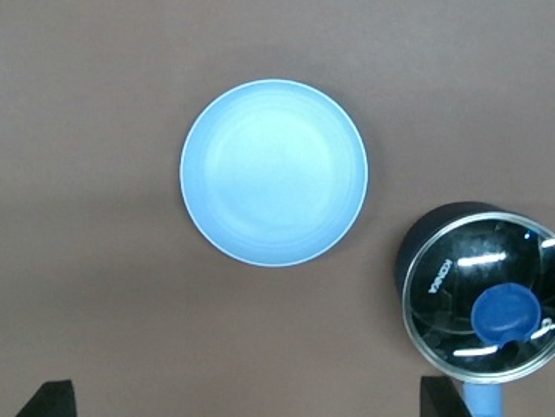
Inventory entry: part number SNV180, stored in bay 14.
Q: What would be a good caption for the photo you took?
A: A light blue plate and a dark pot with a glass lid sit on a brownish-grey surface.
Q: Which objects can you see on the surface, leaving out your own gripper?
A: A plate and a lidded pot
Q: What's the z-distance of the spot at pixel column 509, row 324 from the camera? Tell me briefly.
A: Around 55.6 cm.
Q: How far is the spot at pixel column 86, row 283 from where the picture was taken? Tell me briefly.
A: Somewhere near 67.4 cm.
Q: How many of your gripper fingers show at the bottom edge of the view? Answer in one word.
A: Two
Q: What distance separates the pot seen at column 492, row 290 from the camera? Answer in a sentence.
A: I'd estimate 55.4 cm.
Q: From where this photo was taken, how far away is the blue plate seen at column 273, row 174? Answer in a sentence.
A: The camera is 64.1 cm from the blue plate seen at column 273, row 174.
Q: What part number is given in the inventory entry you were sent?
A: SNV180
